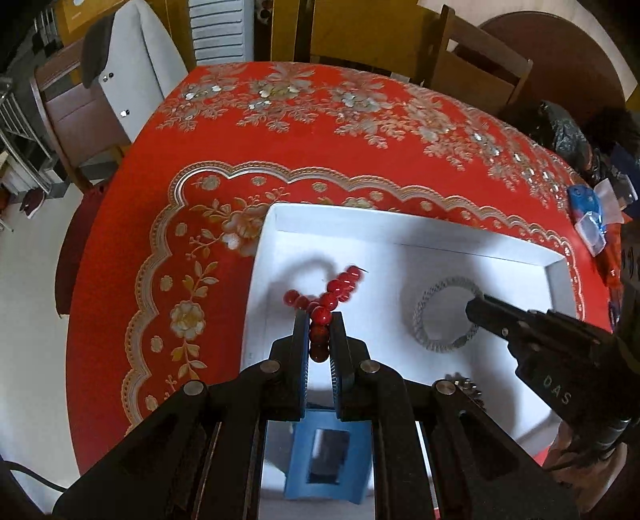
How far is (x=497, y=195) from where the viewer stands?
23.9 centimetres

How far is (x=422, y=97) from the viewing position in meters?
0.296

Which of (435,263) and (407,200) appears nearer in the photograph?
(435,263)

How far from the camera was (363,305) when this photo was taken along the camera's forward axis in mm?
166

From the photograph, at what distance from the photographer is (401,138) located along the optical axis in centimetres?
24.3

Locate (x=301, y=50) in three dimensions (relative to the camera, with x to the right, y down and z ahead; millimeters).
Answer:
(-51, -695, 589)

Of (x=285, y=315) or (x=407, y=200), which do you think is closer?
(x=285, y=315)

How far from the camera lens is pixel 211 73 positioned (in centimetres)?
26.3

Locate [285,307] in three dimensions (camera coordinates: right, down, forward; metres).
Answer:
(-0.021, 0.030, 0.160)

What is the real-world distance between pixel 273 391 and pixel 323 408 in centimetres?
8.6

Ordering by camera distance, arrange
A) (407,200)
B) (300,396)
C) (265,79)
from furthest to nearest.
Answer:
(265,79) → (407,200) → (300,396)

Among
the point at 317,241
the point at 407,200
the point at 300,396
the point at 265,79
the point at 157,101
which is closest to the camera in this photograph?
the point at 300,396

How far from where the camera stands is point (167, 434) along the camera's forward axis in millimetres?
45

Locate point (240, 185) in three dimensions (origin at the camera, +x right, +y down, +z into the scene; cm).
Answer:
(-6.4, -6.4, 19.2)

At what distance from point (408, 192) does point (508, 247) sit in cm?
11.3

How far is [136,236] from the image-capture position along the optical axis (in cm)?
16.5

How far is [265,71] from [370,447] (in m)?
0.423

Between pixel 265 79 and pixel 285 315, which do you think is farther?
pixel 265 79

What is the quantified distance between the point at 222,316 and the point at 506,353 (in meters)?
0.242

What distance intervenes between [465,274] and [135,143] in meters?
0.367

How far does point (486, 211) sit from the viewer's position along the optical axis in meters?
0.223

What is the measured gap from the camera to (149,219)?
0.561 feet

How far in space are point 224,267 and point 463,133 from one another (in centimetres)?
35.5
